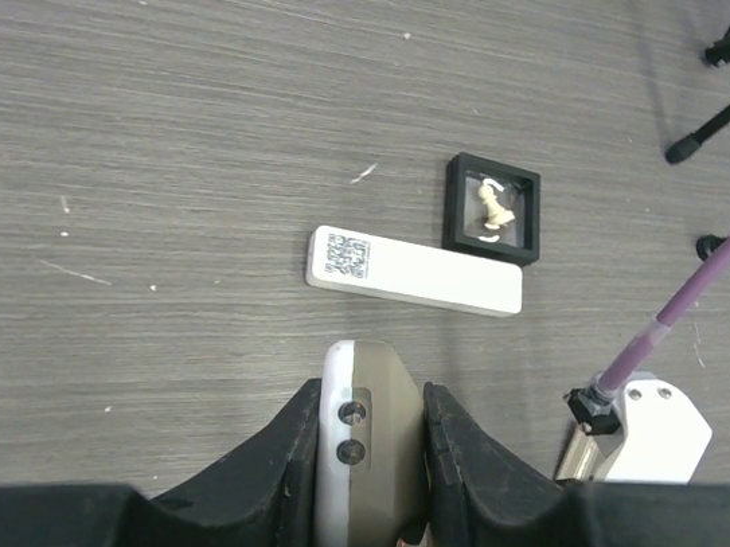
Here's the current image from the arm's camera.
[request] need width of the shorter white remote
Measure in metres. Return JSON.
[reply] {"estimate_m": 0.038}
